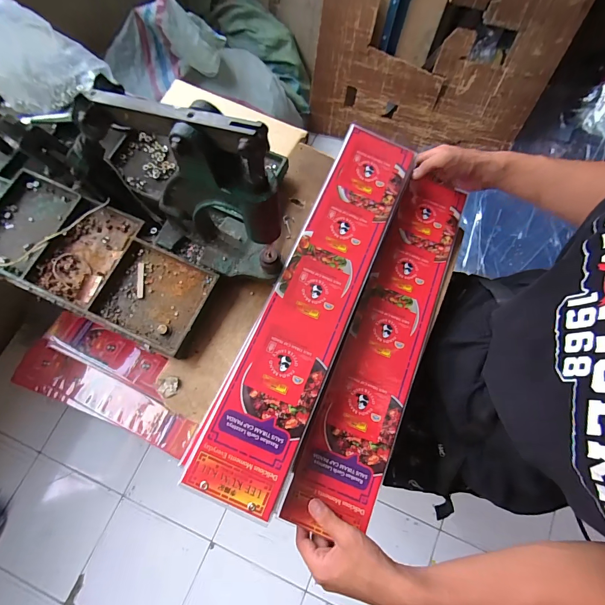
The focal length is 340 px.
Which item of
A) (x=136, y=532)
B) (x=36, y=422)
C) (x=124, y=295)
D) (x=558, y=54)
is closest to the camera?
(x=124, y=295)

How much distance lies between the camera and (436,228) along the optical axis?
0.576 m

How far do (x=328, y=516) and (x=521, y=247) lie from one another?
4.429 feet

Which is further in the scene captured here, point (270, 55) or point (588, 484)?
point (270, 55)

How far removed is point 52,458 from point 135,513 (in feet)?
1.171

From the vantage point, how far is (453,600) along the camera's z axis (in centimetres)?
31.4

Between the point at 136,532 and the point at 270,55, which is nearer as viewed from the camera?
the point at 136,532

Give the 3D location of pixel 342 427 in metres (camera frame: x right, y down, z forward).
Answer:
(0.053, 0.171, 0.442)

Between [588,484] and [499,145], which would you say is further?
[499,145]

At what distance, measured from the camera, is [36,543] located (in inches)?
40.04

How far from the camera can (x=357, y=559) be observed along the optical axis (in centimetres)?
34.0

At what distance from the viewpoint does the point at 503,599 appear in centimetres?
30.8

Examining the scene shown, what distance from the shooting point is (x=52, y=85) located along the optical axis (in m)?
0.592

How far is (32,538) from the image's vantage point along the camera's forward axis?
40.19 inches

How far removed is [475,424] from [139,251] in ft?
1.762

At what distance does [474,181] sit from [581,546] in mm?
487

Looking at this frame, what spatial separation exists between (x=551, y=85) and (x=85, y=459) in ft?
7.577

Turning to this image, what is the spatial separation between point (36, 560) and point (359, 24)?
6.941 feet

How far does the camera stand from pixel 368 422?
1.468 ft

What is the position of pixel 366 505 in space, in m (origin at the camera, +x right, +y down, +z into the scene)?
(0.082, 0.261, 0.409)

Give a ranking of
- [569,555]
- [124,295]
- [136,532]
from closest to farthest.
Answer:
[569,555], [124,295], [136,532]

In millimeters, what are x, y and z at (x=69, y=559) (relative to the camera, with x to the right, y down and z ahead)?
(-743, 819, 996)

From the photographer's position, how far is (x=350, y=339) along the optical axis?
49.0 cm
